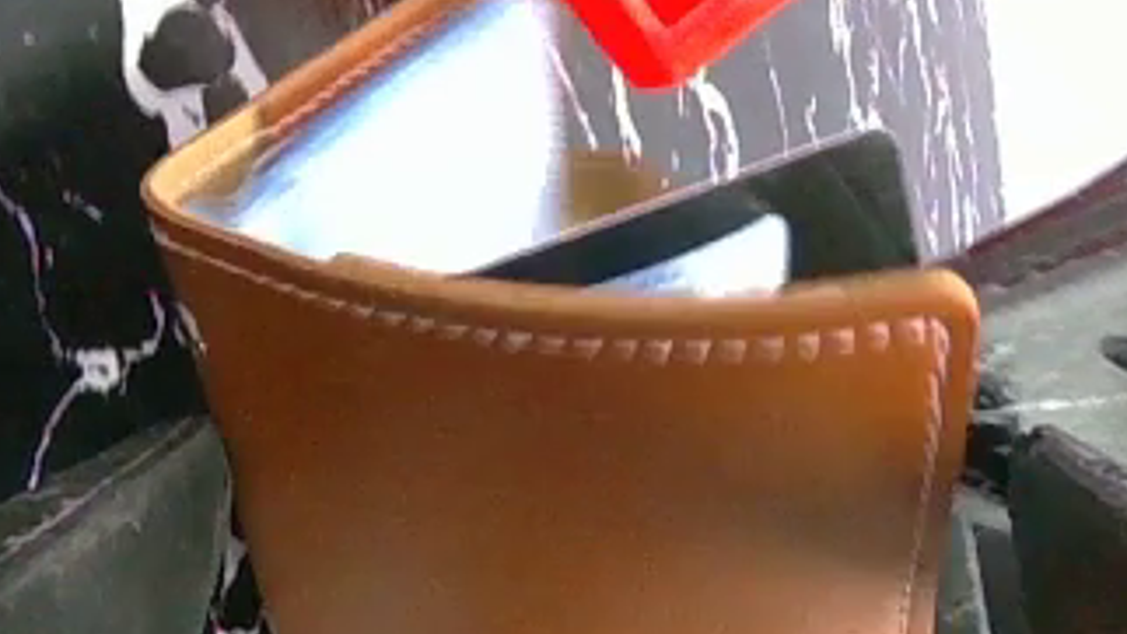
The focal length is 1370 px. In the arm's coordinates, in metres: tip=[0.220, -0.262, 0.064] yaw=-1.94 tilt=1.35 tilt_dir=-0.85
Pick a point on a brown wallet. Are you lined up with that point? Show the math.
Brown wallet: at (596, 551)
Going straight down, the gripper lands at: (192, 465)
Offset right in the picture ≈ -0.010 m, after correcting for the viewing angle (in raw pixels, the point is right of the landing spot)
Offset up in the picture ≈ -0.009 m
Picture right, in the arm's axes = (cos(yaw), sin(yaw)) = (cos(-1.94), sin(-1.94)) = (-0.361, -0.933)
Picture up, in the arm's axes = (-sin(yaw), cos(yaw)) = (0.933, -0.361)
Move = offset right × picture right + offset up × picture up = -0.010 × (-0.361, -0.933) + (-0.009) × (0.933, -0.361) = (-0.005, 0.013) m
New position = tip + move = (0.220, -0.262) + (-0.005, 0.013) = (0.215, -0.249) m
Distance to move = √((-0.005)² + 0.013²) = 0.014 m
Lined up (within 0.02 m)? 0.014 < 0.02, so yes
